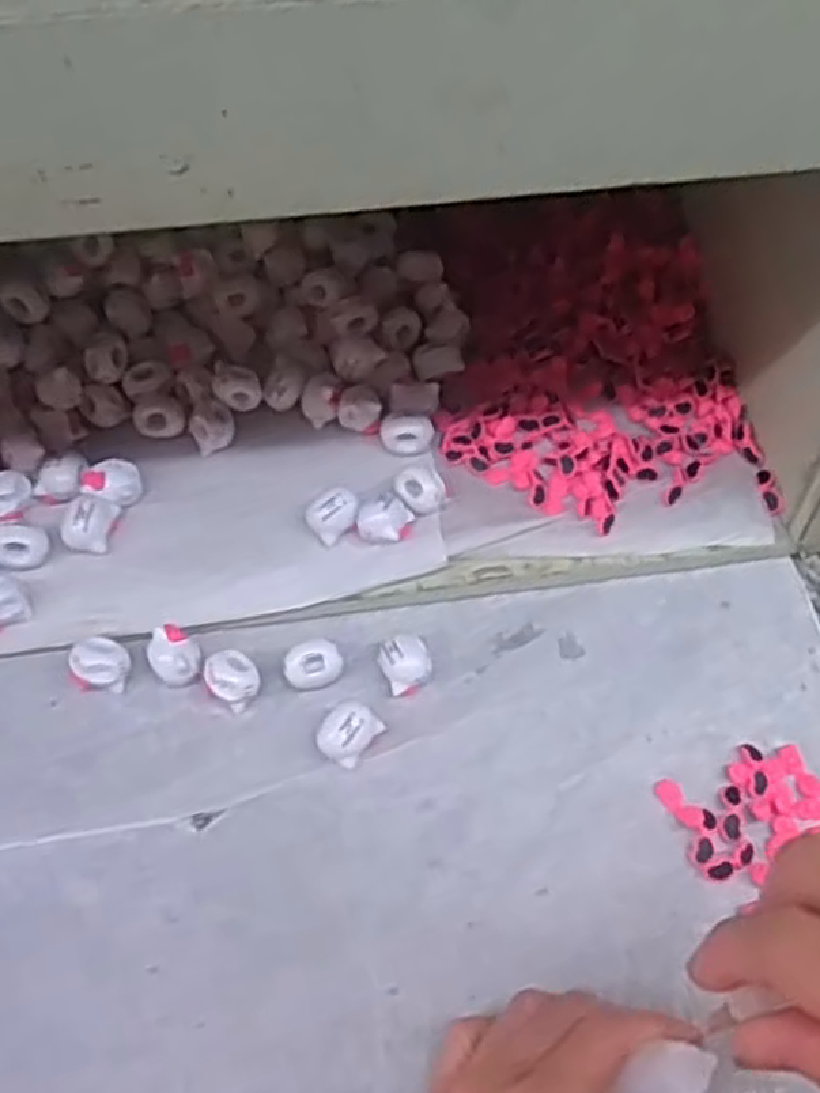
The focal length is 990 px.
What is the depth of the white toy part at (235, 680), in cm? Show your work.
Endpoints: (209, 655), (254, 699)
Real size ≈ 2.8 cm
Size in the image = √((254 − 209)² + (699 − 655)²) = 63 px
Distance from the camera = focal length × real size / size in the image = 990 × 2.8 / 63 = 44.0 cm
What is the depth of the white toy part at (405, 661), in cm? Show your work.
Endpoints: (391, 637), (415, 690)
Real size ≈ 2.6 cm
Size in the image = √((415 − 391)² + (690 − 637)²) = 58 px
Distance from the camera = focal length × real size / size in the image = 990 × 2.6 / 58 = 44.4 cm
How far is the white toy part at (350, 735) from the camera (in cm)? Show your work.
Endpoints: (369, 707), (325, 757)
Real size ≈ 2.8 cm
Size in the image = √((369 − 325)² + (757 − 707)²) = 67 px
Distance from the camera = focal length × real size / size in the image = 990 × 2.8 / 67 = 41.4 cm
